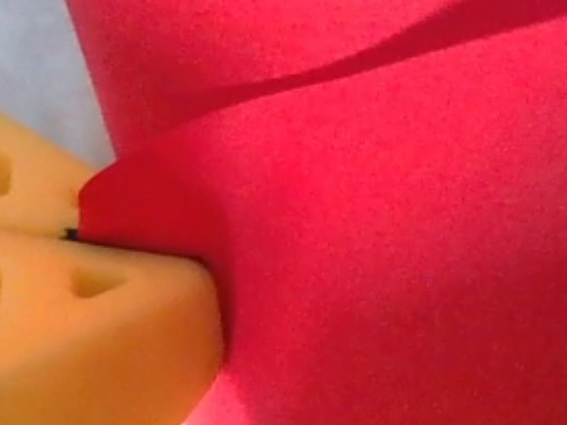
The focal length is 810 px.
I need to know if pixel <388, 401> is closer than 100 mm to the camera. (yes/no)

Yes.

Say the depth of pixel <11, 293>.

The camera is 73 mm from pixel <11, 293>.

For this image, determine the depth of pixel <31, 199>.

Pixel <31, 199> sits about 86 mm away.

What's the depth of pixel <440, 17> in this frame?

It's 64 mm away.

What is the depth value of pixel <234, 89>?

Maybe 81 mm.

